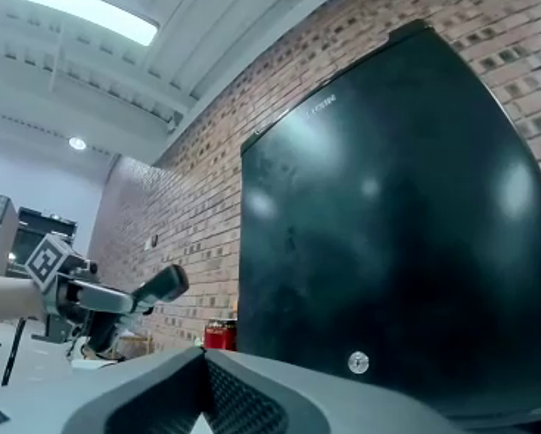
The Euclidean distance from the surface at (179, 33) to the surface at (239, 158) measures 138.2 centimetres.
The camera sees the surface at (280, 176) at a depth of 36.7 centimetres.
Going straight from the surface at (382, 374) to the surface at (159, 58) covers 240.1 centimetres.
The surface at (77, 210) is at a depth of 433.0 centimetres.
